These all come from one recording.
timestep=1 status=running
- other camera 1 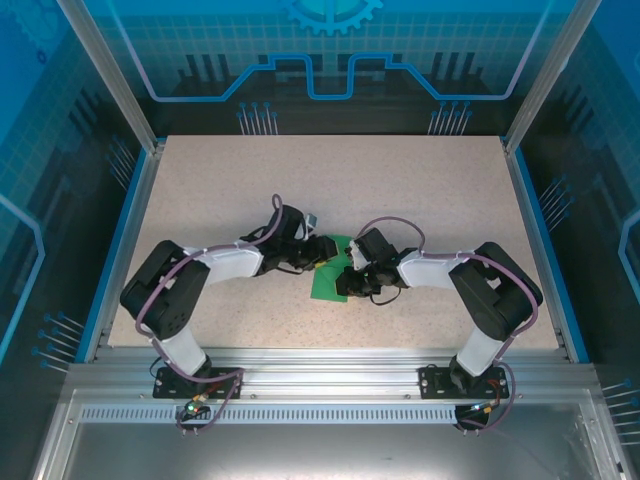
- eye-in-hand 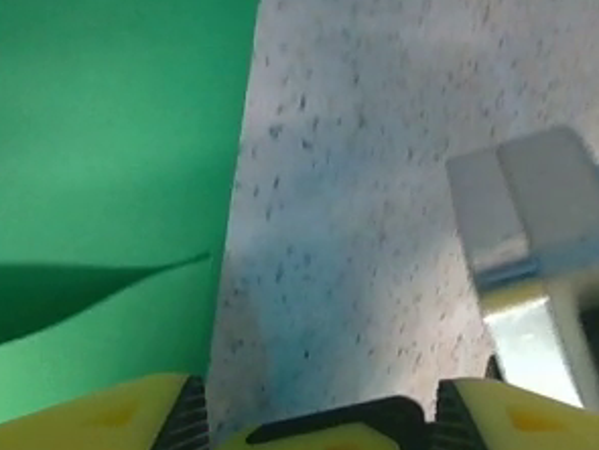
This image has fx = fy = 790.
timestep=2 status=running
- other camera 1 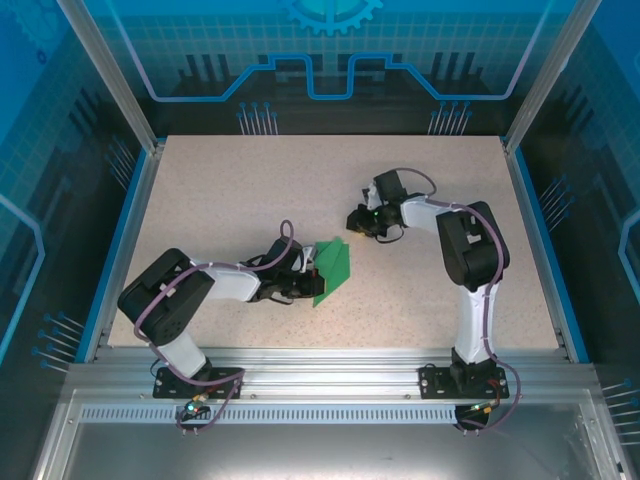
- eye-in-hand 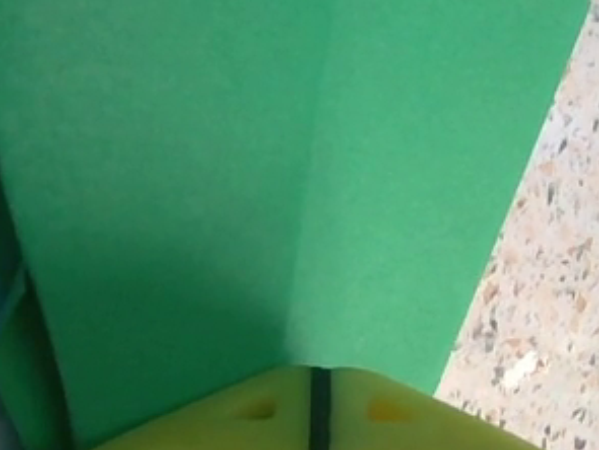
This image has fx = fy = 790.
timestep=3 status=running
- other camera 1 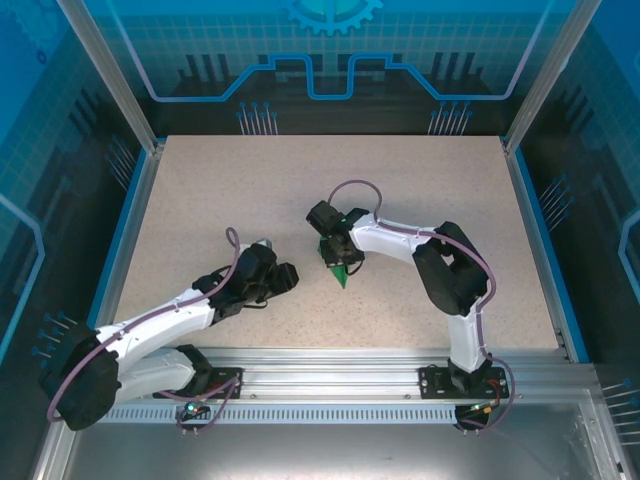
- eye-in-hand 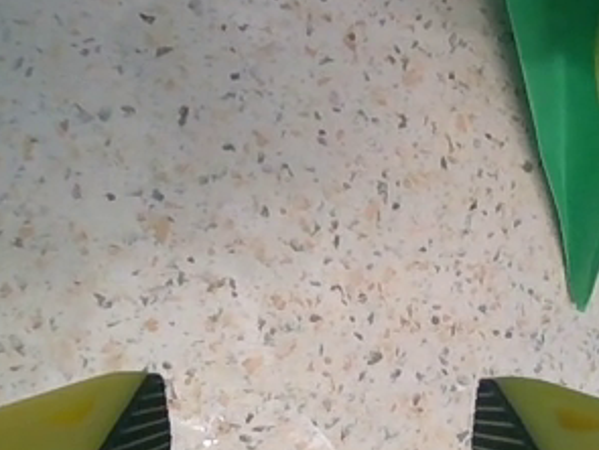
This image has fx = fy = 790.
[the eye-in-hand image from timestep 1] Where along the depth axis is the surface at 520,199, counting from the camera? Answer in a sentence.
I'd say 12.0 cm.
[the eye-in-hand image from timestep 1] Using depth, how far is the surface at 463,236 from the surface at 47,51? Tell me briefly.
roughly 7.1 cm
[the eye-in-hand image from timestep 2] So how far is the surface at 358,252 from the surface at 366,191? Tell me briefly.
Around 0.8 cm, point to point.
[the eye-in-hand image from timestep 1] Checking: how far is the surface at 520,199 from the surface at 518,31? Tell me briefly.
14.7 cm
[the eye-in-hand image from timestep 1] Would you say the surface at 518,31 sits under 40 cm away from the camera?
Yes.
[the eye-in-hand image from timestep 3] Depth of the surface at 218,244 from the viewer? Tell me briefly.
17.6 cm.
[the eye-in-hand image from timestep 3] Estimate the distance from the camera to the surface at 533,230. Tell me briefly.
About 22.5 cm.
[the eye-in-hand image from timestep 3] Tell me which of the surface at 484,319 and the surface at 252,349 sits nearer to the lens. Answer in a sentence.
Pretty sure it's the surface at 252,349.
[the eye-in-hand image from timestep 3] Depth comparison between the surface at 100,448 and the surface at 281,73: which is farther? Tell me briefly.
Farther: the surface at 281,73
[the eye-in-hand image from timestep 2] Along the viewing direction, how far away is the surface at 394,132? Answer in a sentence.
The surface at 394,132 sits about 10.0 cm away.
